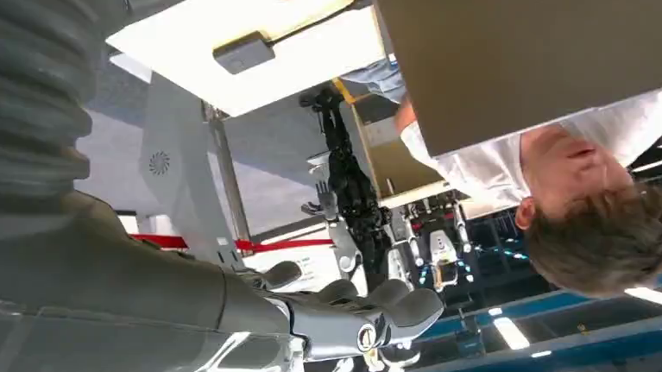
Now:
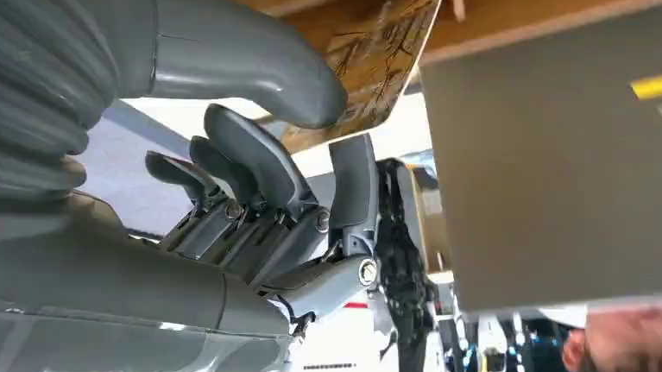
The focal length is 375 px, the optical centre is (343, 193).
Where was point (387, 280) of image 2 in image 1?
[345, 211]
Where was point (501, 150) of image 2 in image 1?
[444, 36]
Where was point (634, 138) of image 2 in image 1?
[537, 13]
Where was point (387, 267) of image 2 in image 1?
[343, 198]
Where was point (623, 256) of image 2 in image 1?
[534, 95]
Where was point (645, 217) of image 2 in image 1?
[546, 67]
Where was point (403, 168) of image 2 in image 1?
[344, 103]
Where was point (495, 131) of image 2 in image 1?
[438, 22]
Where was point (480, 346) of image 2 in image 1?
[433, 261]
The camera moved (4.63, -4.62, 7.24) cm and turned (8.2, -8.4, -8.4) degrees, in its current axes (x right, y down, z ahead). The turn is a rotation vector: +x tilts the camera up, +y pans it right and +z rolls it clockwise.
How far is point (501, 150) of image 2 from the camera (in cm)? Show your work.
Match in image 1: (444, 36)
Lens distortion: small
With the camera's turn undone = (444, 36) rotated by (-8.2, 8.4, 8.4) degrees = (518, 109)
Shift in y = 109 − 150 = -41 px
Pixels from centre = 109 − 193 = -84 px
Depth = (focal length × move down − pixels from centre × move ahead) ÷ shift = (375 × (-4.62) − (-84) × 7.24) ÷ (-41) = (-1732.5 − (-608.16)) ÷ (-41) = -1124.34 ÷ (-41) = 27.4 cm
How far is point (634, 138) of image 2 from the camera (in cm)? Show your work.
Match in image 1: (537, 13)
Lens distortion: small
With the camera's turn undone = (537, 13) rotated by (-8.2, 8.4, 8.4) degrees = (622, 96)
Shift in y = 96 − 138 = -42 px
Pixels from centre = 96 − 193 = -97 px
Depth = (focal length × move down − pixels from centre × move ahead) ÷ shift = (375 × (-4.62) − (-97) × 7.24) ÷ (-42) = (-1732.5 − (-702.28)) ÷ (-42) = -1030.22 ÷ (-42) = 24.5 cm
